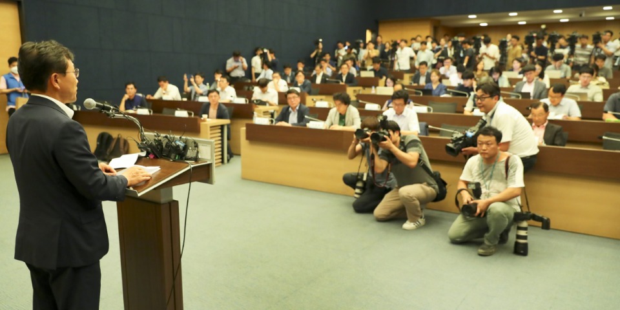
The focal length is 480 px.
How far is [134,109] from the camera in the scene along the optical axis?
714 centimetres

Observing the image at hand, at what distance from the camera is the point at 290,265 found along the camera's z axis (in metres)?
3.14

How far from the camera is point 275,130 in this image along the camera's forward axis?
17.3 ft

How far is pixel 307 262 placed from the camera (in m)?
3.20

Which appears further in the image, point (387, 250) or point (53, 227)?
point (387, 250)

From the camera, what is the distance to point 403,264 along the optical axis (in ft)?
10.4

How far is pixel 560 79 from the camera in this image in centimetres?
866

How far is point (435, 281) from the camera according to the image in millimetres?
2914

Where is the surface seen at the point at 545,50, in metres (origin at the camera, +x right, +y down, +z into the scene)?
(5.19, -2.30, 10.58)

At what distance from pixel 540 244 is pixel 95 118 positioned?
5924 mm

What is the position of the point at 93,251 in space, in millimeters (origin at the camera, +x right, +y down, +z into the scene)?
(-731, 327, 1622)

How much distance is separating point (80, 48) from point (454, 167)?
7199mm

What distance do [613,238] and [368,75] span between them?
7986 millimetres

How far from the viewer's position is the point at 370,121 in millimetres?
3986

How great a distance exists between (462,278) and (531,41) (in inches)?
410

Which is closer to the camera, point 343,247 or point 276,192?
point 343,247

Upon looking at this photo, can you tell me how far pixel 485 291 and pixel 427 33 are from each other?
15.1m

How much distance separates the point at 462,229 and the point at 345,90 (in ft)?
20.6

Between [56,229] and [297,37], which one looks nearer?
[56,229]

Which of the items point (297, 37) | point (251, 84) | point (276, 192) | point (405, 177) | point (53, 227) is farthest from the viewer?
point (297, 37)

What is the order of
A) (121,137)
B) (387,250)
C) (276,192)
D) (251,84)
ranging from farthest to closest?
1. (251,84)
2. (121,137)
3. (276,192)
4. (387,250)

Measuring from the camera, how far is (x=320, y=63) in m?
11.6

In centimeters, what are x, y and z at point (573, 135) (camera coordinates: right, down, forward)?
(264, -19, 480)
